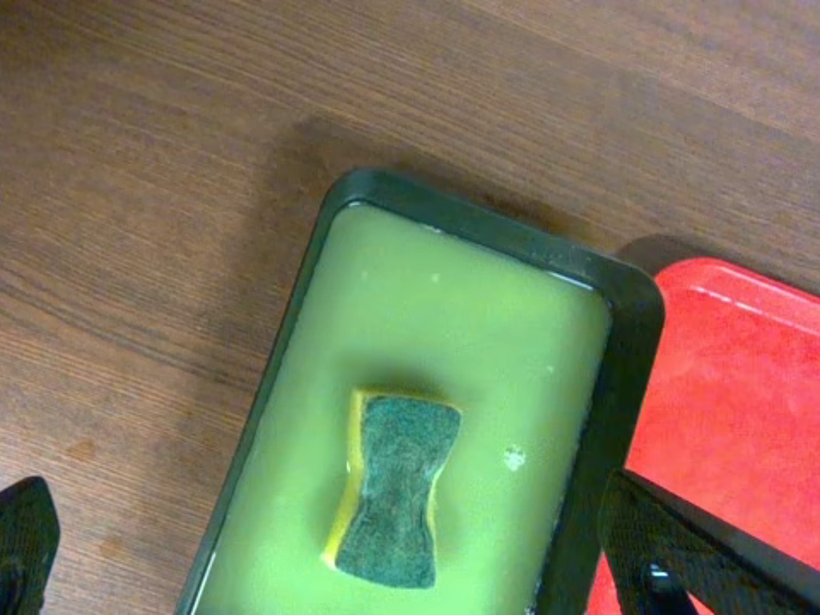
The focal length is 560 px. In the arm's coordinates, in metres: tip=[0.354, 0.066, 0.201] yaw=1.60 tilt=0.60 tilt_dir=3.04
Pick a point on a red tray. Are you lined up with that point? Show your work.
Red tray: pixel (754, 443)
Spot straight below the gripper: (296, 424)
Gap right in the picture ≈ 0.273 m
Gap up in the picture ≈ -0.011 m
Picture right, in the arm's axes = (cos(yaw), sin(yaw)) = (cos(1.60), sin(1.60)) = (-0.029, 1.000)
Picture up, in the arm's axes = (-sin(yaw), cos(yaw)) = (-1.000, -0.029)
Move = gap right × picture right + gap up × picture up = 0.273 × (-0.029, 1.000) + (-0.011) × (-1.000, -0.029) = (0.003, 0.273) m
New position = tip + move = (0.354, 0.066) + (0.003, 0.273) = (0.357, 0.339) m
Length of the move = √(0.003² + 0.273²) = 0.273 m
Lined up (within 0.02 m)? 0.273 ≥ 0.02, so no
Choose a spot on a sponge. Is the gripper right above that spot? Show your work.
Sponge: pixel (402, 426)
Spot straight below the gripper: (296, 424)
Gap right in the picture ≈ 0.052 m
Gap up in the picture ≈ 0.000 m
Picture right, in the arm's axes = (cos(yaw), sin(yaw)) = (cos(1.60), sin(1.60)) = (-0.029, 1.000)
Picture up, in the arm's axes = (-sin(yaw), cos(yaw)) = (-1.000, -0.029)
Move = gap right × picture right + gap up × picture up = 0.052 × (-0.029, 1.000) + 0.000 × (-1.000, -0.029) = (-0.002, 0.052) m
New position = tip + move = (0.354, 0.066) + (-0.002, 0.052) = (0.352, 0.118) m
Length of the move = √((-0.002)² + 0.052²) = 0.052 m
Lined up (within 0.02 m)? 0.052 ≥ 0.02, so no
